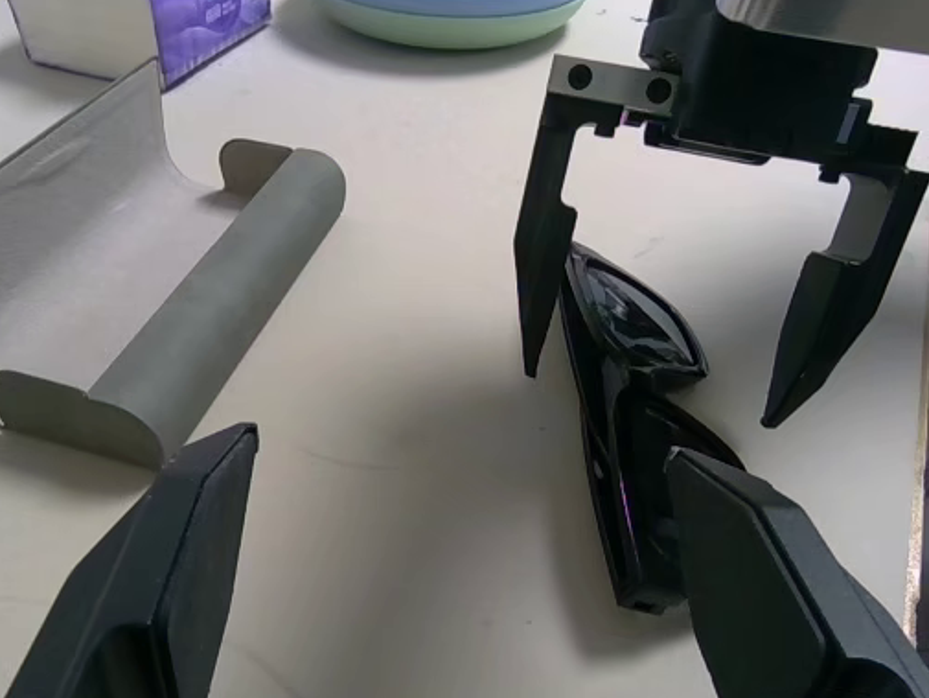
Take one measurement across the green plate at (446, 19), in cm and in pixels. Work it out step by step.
Real span ≈ 15.1 cm
Endpoints: (326, 13), (561, 25)
Apparent span = √((561 - 326)² + (25 - 13)²) = 235 px
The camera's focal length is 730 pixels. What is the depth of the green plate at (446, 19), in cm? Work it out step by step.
Distance = focal length · real span / apparent span = 730 · 15.1 / 235 = 46.9 cm
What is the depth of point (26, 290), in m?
0.26
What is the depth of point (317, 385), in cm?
25.1
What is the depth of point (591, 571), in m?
0.21
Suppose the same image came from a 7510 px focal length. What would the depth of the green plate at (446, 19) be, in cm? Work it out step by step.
Distance = focal length · real span / apparent span = 7510 · 15.1 / 235 = 482.6 cm
